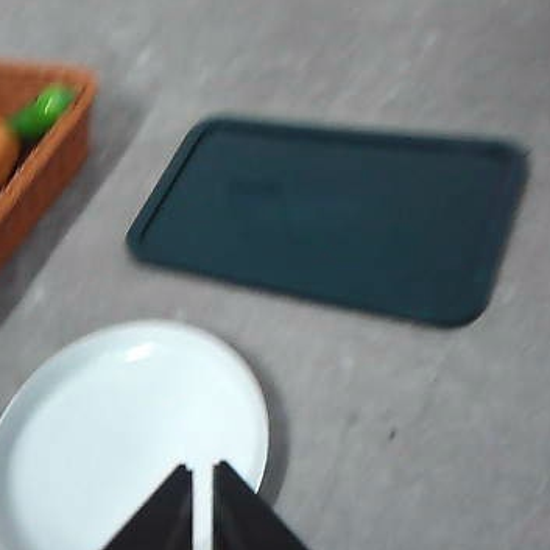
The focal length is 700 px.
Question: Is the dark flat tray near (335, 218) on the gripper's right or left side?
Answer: right

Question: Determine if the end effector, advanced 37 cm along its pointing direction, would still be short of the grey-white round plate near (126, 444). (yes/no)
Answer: No.

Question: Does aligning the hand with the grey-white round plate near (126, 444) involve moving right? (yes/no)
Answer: No.

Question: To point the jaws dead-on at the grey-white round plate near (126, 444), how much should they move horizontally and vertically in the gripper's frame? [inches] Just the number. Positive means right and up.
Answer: [-1.8, -6.6]

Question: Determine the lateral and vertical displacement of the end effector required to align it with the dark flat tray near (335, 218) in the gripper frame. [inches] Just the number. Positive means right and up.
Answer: [3.9, -1.8]

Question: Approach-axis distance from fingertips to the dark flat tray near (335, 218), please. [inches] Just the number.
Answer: 15.5

